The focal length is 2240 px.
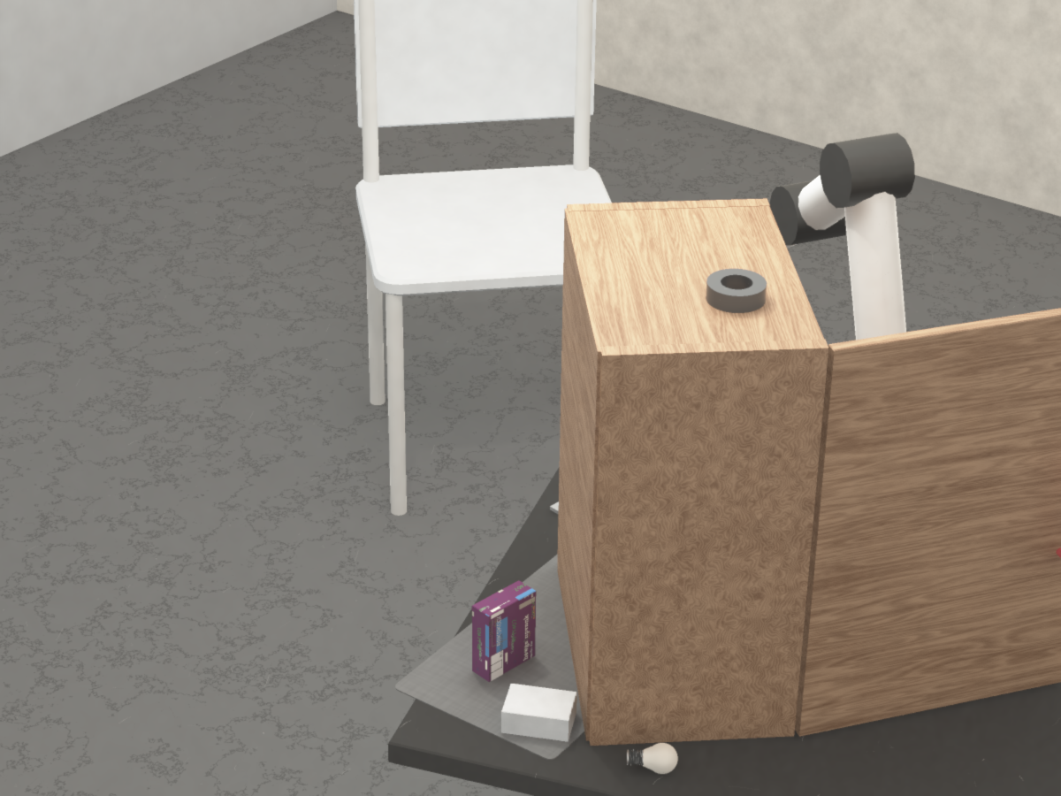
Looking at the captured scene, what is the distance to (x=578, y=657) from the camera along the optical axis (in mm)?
2423

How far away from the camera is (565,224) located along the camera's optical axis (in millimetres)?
2402

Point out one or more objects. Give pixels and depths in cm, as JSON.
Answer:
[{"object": "bulb", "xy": [655, 758], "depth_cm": 231.3}]

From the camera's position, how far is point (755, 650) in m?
2.321

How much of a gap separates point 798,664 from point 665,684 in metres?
0.141

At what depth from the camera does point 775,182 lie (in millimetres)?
5089

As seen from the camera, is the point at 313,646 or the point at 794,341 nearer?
the point at 794,341

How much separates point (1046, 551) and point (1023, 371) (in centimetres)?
23.6

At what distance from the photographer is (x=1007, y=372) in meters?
2.223

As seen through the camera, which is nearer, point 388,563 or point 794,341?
point 794,341

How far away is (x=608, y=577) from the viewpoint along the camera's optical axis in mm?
2258

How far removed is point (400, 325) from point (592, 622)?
1478mm

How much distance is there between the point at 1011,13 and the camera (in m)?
4.822

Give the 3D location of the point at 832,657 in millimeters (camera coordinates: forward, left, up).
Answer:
(2337, -316, -271)

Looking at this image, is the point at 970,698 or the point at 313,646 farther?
the point at 313,646

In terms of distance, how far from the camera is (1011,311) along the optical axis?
14.968 feet

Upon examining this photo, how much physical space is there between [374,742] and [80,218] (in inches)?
76.09

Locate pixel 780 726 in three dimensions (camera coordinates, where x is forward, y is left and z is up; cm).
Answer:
(237.5, -26.5, -34.9)
